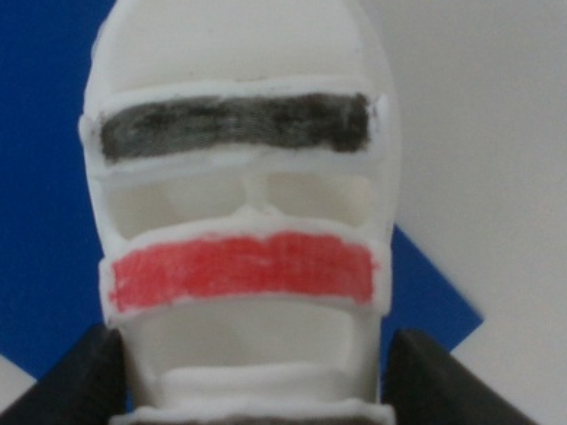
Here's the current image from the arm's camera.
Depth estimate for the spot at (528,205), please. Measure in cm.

about 20 centimeters

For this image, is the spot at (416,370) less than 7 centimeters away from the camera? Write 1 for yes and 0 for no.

0

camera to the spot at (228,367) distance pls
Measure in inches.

about 4 inches

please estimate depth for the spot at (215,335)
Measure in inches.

about 4 inches

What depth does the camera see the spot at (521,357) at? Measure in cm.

about 22 centimeters

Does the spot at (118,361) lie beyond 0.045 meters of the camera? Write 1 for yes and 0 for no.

1

